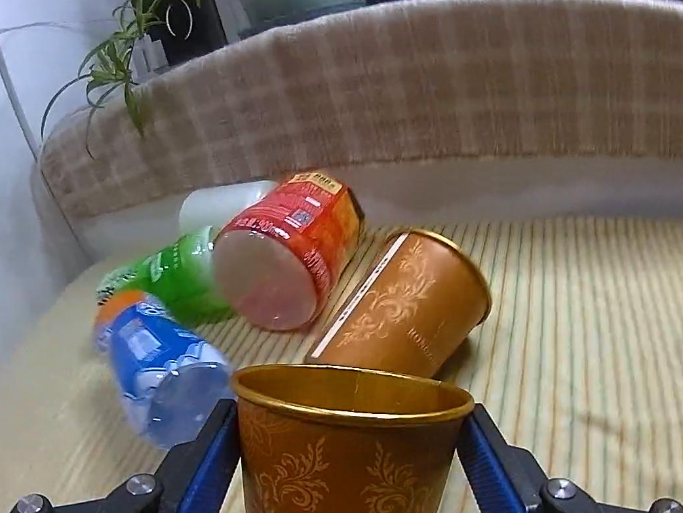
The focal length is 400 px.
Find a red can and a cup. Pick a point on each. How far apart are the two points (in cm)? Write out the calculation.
Red can: pixel (278, 259), depth ~ 23.9 cm
Cup: pixel (421, 300), depth ~ 18.7 cm
Difference in the image plane ~ 7.9 cm
Depth difference = 23.9 - 18.7 = 5.2 cm
Total distance = sqrt(difference in the image plane**2 + depth difference**2) = sqrt(7.9**2 + 5.2**2) = 9.5 cm
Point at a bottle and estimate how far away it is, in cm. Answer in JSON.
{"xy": [173, 377], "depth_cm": 18.1}
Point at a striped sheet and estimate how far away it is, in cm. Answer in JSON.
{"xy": [628, 365], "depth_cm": 18.5}
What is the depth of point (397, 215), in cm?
35.6
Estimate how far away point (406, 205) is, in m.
0.346
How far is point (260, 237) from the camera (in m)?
0.235
